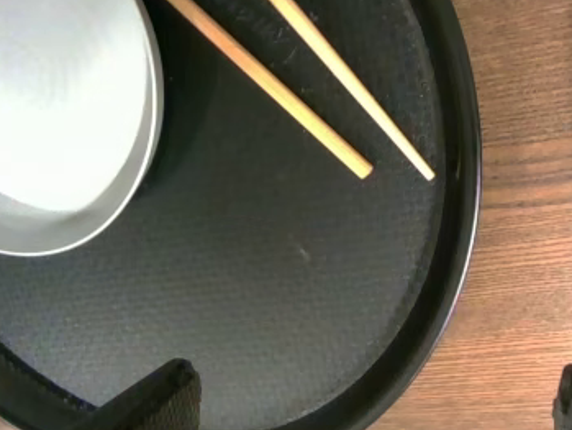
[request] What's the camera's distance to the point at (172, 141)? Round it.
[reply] 0.28 m, roughly.
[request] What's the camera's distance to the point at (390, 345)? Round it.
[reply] 0.26 m, roughly.
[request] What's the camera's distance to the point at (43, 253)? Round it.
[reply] 0.30 m, roughly.
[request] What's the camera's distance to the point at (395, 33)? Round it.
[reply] 0.22 m, roughly.
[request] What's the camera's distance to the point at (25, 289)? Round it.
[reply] 0.34 m, roughly.
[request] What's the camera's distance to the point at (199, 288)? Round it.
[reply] 0.30 m, roughly.
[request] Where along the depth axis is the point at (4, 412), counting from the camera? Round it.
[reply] It's roughly 0.35 m from the lens.
